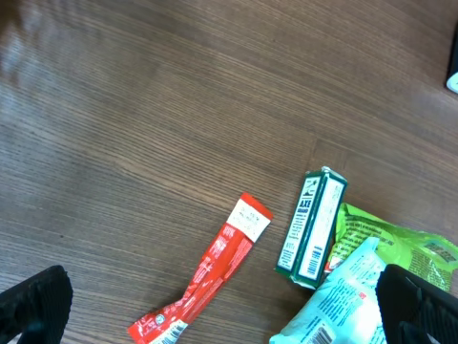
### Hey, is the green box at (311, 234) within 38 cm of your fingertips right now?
Yep

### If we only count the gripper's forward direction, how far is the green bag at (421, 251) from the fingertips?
14.8 cm

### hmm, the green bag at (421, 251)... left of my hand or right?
Right

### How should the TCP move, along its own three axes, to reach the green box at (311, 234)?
Right by 7.0 cm, down by 8.4 cm and forward by 13.4 cm

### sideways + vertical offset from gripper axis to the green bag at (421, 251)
Right by 17.8 cm and down by 11.4 cm

